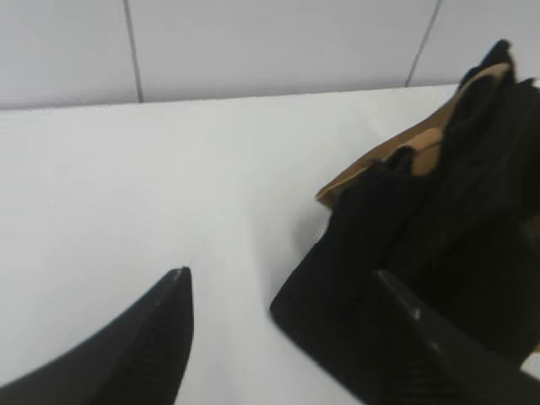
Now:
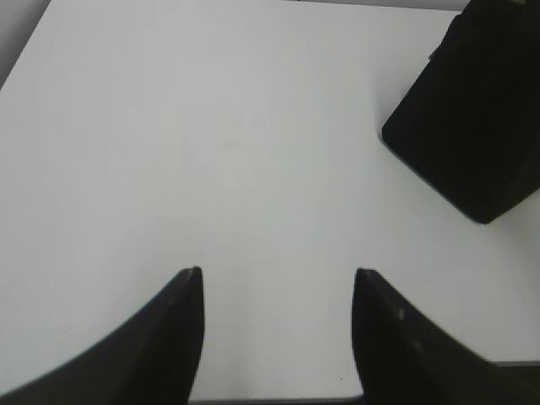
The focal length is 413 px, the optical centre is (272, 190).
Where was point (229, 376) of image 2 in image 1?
out of view
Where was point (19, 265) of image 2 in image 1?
out of view
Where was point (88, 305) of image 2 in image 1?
out of view
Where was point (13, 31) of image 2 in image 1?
out of view
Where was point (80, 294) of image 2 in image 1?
out of view
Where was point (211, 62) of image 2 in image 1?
out of view
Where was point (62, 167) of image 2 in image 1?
out of view
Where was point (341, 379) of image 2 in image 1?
out of view
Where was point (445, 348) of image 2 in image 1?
on the gripper
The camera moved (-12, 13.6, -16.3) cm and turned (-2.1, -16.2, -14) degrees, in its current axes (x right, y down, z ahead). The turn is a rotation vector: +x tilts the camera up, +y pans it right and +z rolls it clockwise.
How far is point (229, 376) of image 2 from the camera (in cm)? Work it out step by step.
Same point in image 1: out of view, so can't triangulate
Depth by eye ≈ 33.8 cm
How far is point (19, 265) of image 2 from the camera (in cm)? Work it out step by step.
Same point in image 1: out of view, so can't triangulate
Depth by eye ≈ 36.9 cm
